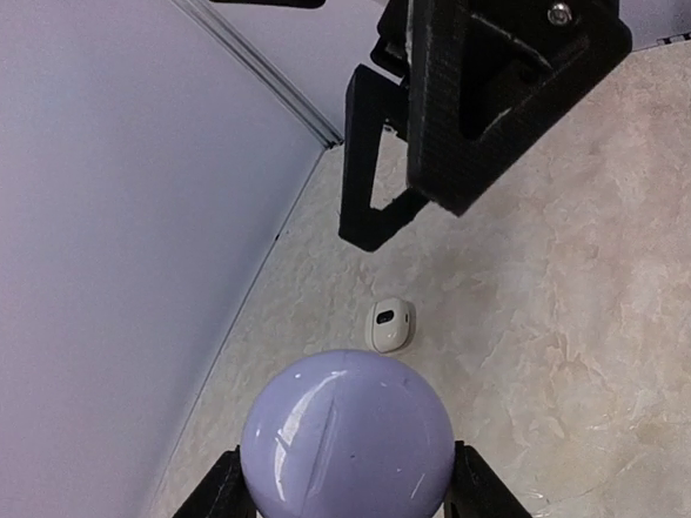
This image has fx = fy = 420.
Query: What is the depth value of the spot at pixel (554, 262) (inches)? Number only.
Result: 12.5
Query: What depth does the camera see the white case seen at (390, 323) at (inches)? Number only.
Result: 14.8
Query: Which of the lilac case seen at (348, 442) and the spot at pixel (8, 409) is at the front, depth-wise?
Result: lilac case seen at (348, 442)
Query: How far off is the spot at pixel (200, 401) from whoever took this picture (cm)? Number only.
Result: 56.3
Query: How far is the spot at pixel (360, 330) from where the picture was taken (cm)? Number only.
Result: 43.0
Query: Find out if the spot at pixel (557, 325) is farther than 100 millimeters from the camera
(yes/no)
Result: Yes
